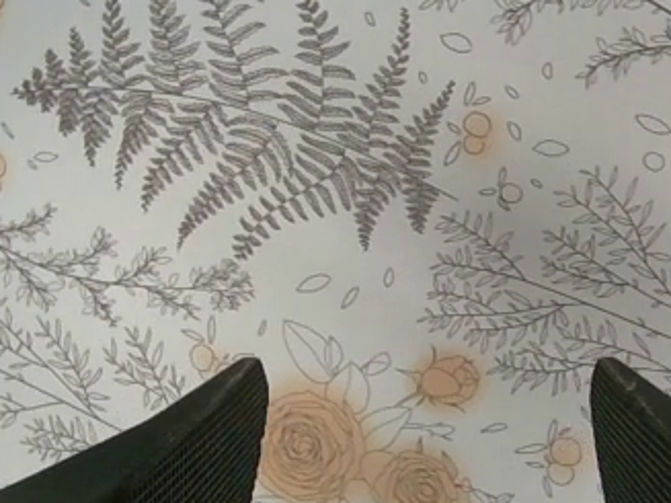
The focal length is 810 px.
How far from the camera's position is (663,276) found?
0.241m

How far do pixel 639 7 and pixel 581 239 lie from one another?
0.073m

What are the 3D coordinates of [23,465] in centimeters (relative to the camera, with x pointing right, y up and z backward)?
(-11.7, -8.1, -31.7)

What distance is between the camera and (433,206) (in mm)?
262

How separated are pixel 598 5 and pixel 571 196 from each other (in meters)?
0.059

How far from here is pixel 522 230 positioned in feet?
0.832

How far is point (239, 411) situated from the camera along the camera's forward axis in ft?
0.427

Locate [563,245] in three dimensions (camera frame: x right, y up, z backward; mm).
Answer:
(72, 2, -250)

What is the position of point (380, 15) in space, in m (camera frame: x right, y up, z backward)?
(0.015, 0.076, -0.262)

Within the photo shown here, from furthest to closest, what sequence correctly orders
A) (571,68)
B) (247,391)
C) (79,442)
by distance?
(79,442) → (571,68) → (247,391)

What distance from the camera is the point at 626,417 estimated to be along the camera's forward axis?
0.384ft

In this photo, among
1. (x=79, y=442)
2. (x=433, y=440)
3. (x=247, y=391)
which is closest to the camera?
(x=247, y=391)

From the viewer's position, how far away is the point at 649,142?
240 mm

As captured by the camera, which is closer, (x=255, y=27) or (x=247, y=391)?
(x=247, y=391)

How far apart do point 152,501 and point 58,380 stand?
0.231 metres

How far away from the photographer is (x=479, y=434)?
26.3 centimetres

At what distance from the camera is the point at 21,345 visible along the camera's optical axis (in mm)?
313

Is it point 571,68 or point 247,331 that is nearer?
point 571,68

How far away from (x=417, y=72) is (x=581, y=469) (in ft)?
0.456

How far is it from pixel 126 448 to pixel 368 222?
0.568 feet

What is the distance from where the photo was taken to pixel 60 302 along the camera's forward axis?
0.306 m

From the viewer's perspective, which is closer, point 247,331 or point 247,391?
point 247,391
